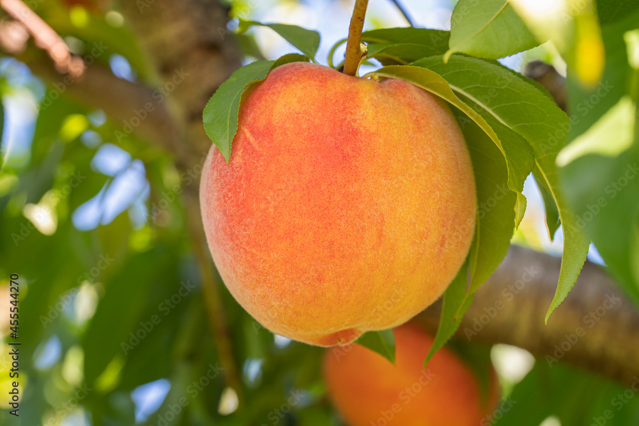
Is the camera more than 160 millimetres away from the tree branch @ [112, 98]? yep
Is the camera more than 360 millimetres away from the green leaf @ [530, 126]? nope
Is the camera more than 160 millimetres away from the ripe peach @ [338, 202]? yep
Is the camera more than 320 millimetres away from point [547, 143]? nope
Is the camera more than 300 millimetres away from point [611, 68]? nope
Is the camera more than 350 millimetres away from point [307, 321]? nope
